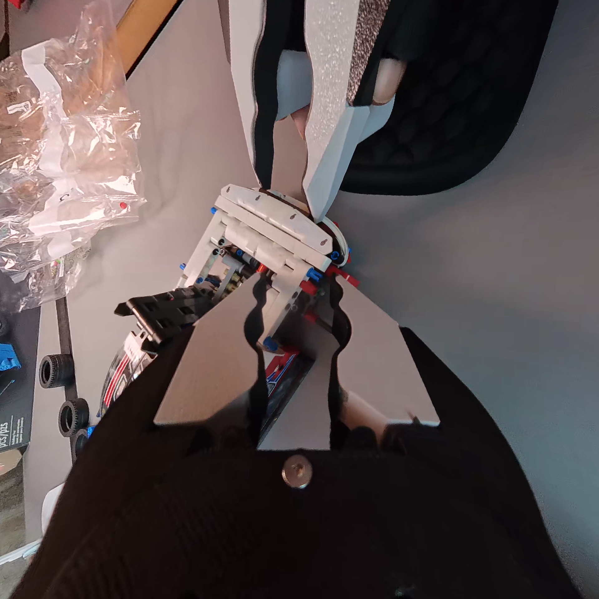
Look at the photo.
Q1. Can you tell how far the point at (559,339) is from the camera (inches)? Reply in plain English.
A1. From the lens, the point at (559,339) is about 4.8 in away.

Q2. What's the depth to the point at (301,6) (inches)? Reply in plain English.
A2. The camera sees the point at (301,6) at a depth of 4.7 in.

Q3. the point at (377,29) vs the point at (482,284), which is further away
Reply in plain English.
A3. Of the two, the point at (377,29) and the point at (482,284), the farther is the point at (482,284).

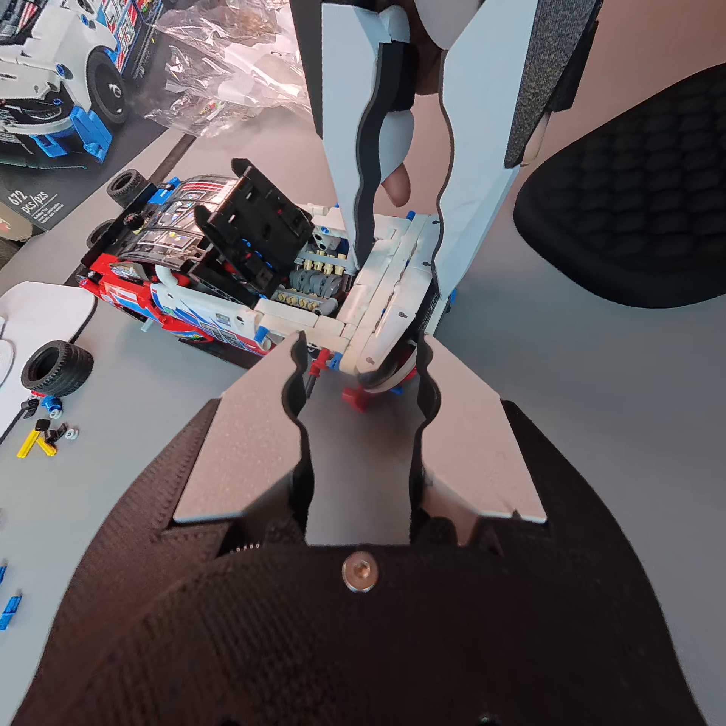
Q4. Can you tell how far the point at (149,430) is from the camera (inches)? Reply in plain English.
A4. From the lens, the point at (149,430) is about 8.4 in away.

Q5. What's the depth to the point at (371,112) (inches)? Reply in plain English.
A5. The camera sees the point at (371,112) at a depth of 4.8 in.

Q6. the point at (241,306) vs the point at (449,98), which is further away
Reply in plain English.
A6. Of the two, the point at (241,306) and the point at (449,98), the farther is the point at (241,306).

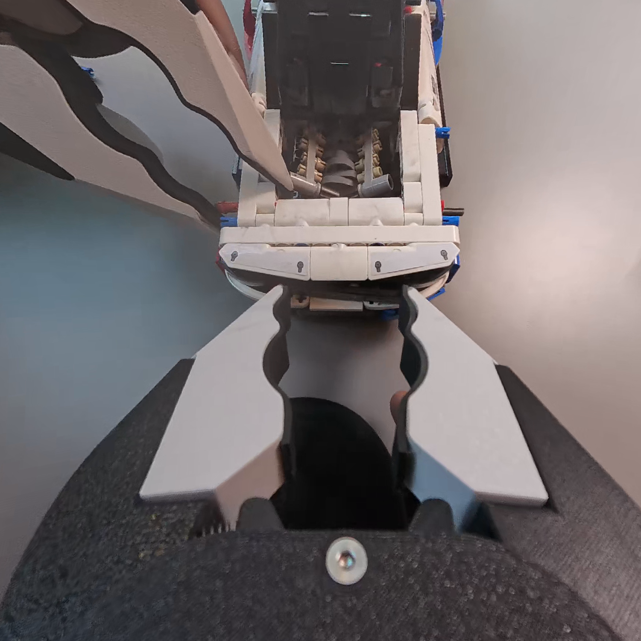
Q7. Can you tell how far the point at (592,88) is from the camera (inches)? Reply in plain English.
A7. From the lens, the point at (592,88) is about 8.6 in away.

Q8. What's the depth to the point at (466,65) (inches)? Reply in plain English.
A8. The camera sees the point at (466,65) at a depth of 9.1 in.

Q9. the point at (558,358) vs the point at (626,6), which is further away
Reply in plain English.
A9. Of the two, the point at (558,358) and the point at (626,6), the farther is the point at (626,6).

